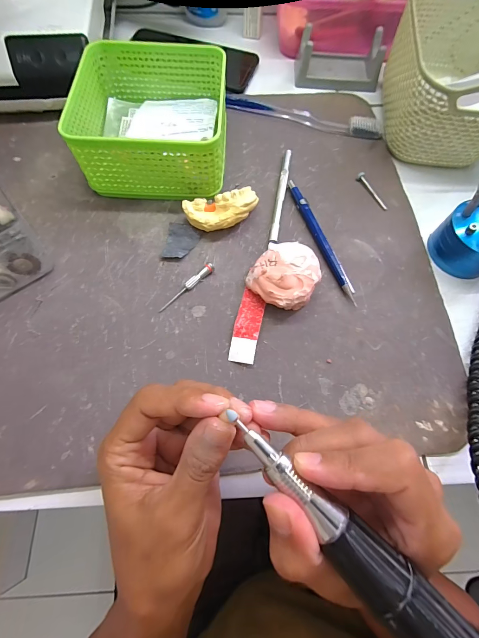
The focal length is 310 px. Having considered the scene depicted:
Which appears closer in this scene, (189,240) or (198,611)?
(189,240)

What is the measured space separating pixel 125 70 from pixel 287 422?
36.0 cm

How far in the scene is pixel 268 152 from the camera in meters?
0.322

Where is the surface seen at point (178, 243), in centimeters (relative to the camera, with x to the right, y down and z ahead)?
(-5.6, -6.9, 27.8)

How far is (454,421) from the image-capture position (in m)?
0.229

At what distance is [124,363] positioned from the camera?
23.7 cm

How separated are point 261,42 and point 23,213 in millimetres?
368

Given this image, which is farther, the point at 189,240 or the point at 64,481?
the point at 189,240

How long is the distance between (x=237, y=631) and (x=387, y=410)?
0.251 m

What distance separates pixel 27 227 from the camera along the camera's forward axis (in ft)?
0.879

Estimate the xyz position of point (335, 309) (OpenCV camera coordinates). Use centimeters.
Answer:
(8.2, -0.8, 26.0)

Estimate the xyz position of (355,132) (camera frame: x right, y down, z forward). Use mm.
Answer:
(127, -204, 332)

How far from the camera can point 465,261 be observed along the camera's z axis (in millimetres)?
265

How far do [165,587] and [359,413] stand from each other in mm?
162

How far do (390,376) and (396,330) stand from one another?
0.132 ft

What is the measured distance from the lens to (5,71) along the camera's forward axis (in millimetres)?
284

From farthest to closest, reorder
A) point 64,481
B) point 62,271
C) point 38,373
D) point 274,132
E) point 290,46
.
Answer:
point 290,46, point 274,132, point 62,271, point 38,373, point 64,481

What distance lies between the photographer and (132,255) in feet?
0.892

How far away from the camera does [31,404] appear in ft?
0.740

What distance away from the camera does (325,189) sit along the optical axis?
30.8 centimetres

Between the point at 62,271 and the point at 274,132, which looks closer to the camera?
the point at 62,271

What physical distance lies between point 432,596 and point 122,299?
256 millimetres

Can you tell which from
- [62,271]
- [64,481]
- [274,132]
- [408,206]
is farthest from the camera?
[274,132]
